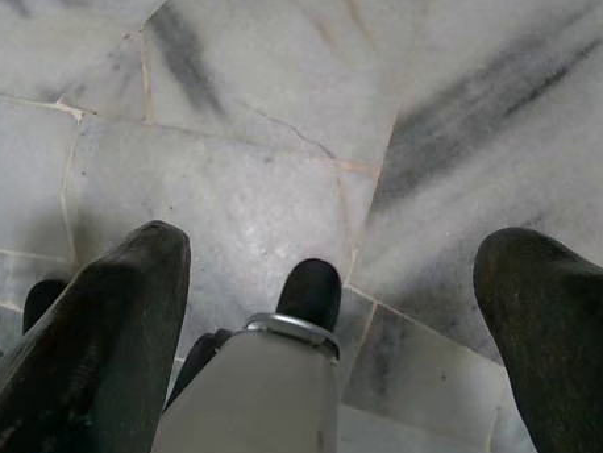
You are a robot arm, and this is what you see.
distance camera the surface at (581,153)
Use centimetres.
about 64.8 cm
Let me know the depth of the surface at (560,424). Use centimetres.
about 7.5 cm
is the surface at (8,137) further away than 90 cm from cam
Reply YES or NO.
NO
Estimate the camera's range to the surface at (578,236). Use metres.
about 0.644 m
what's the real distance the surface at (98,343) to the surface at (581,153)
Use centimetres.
about 69.5 cm
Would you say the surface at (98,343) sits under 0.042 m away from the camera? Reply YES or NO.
NO
